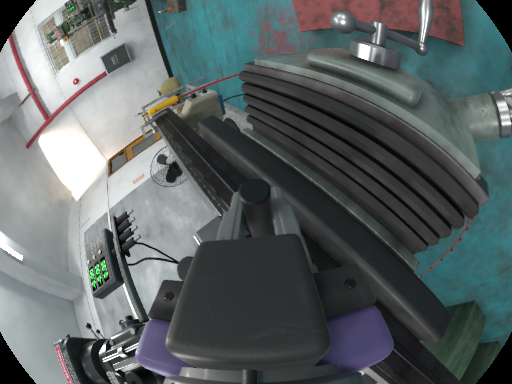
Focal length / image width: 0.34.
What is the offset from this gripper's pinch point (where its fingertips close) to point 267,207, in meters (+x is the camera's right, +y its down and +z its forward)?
(0.006, 0.006, -0.049)

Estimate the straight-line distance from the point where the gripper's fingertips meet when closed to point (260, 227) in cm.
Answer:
3.8

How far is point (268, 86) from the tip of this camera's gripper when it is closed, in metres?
0.154

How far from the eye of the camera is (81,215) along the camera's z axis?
2.545 meters

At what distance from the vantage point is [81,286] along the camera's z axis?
1584 millimetres

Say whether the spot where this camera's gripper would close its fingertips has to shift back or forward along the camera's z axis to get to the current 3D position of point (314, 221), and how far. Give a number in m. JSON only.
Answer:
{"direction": "forward", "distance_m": 0.055}

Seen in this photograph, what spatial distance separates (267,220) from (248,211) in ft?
0.070

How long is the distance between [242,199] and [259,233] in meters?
0.049

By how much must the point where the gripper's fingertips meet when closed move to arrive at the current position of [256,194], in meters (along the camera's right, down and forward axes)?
(-0.002, -0.003, -0.056)

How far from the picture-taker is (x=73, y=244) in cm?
212.5

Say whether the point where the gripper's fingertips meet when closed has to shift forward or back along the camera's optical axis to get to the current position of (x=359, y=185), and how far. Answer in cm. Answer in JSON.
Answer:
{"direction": "forward", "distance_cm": 2.5}

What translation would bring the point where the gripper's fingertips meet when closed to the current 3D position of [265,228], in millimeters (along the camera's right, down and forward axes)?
(6, 25, -26)

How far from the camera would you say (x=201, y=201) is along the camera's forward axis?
7.892 feet

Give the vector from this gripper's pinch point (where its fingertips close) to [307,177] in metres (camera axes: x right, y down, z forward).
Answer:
(0.078, -0.027, 0.095)

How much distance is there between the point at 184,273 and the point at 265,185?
121mm

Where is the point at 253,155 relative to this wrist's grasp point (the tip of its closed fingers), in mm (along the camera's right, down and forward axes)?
(-6, -68, 134)

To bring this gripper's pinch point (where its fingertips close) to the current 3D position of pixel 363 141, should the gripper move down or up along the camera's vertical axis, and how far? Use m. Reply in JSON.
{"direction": "up", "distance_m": 0.056}

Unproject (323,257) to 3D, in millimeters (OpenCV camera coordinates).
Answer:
(98, 95, 231)

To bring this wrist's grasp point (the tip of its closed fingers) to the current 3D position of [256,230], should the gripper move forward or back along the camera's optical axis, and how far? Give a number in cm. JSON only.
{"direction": "back", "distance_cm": 2.4}

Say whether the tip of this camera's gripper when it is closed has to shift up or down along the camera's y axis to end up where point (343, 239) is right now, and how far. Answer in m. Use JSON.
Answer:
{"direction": "down", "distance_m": 0.056}
